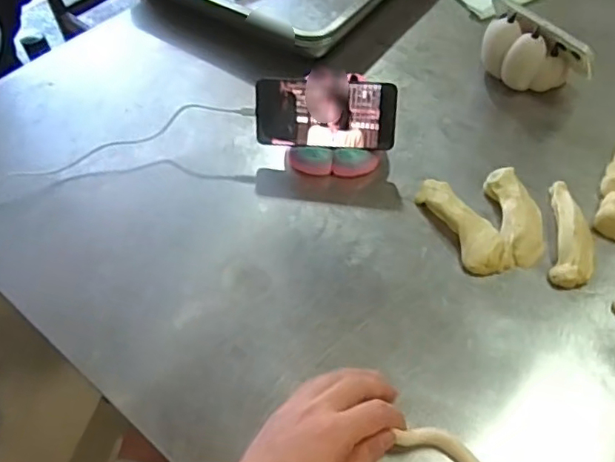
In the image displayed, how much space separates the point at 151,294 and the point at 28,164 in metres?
0.267

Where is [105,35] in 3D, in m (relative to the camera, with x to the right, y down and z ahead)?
(-0.307, -0.299, 0.888)

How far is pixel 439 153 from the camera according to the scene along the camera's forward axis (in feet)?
2.278

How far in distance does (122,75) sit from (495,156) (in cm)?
52.8

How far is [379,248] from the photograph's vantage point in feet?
2.013

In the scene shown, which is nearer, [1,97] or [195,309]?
[195,309]

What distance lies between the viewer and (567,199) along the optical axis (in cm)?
61.2

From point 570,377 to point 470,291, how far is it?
125 mm

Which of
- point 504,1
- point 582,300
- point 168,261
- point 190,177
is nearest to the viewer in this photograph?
point 582,300

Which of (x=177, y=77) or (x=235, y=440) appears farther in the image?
(x=177, y=77)

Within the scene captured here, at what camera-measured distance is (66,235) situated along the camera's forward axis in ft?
2.126

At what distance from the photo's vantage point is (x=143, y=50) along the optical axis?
0.869 metres

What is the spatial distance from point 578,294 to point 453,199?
163 mm

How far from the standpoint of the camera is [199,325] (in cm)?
57.0

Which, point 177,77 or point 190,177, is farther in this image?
point 177,77

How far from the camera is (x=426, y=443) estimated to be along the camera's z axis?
0.463 m

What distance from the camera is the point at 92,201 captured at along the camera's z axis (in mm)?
671

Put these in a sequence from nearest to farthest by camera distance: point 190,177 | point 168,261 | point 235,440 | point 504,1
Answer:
point 235,440
point 168,261
point 190,177
point 504,1

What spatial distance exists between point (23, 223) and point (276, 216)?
11.33 inches

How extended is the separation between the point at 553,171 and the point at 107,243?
53.7cm

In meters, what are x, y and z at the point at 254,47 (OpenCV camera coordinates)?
(-0.081, -0.287, 0.896)

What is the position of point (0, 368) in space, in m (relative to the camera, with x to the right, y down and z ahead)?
(-0.754, 0.341, 1.417)

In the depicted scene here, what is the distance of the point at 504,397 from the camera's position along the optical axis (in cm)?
51.3
